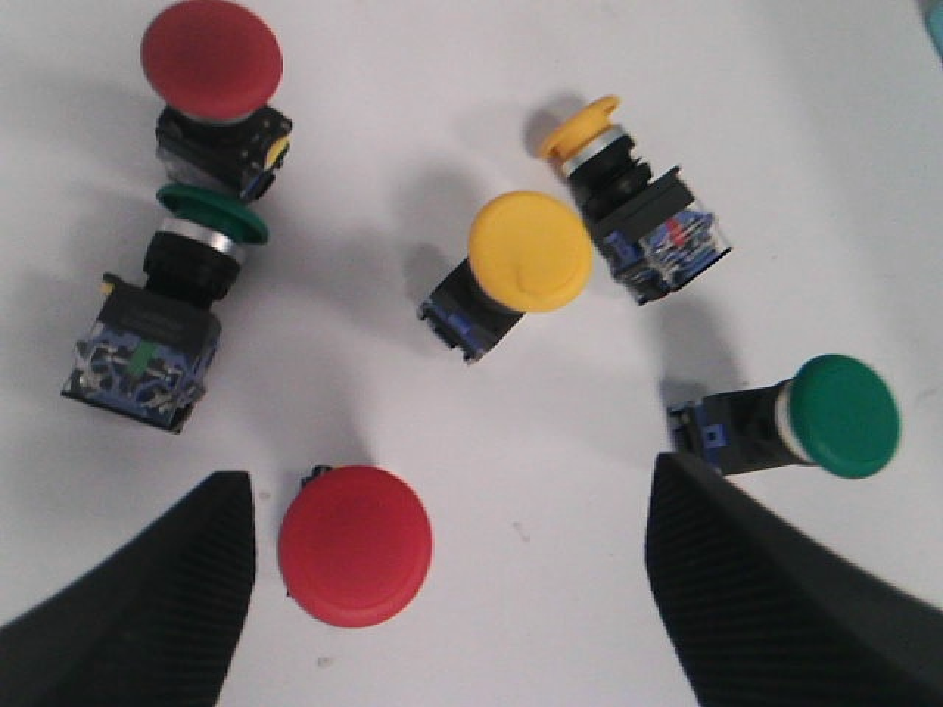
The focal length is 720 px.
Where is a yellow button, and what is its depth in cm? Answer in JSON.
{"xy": [528, 243], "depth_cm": 21.7}
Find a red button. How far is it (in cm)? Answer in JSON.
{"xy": [355, 541], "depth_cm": 19.3}
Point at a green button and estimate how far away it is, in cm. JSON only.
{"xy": [843, 411], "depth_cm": 23.7}
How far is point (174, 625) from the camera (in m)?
0.085
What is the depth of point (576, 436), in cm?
29.3
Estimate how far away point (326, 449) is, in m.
0.269
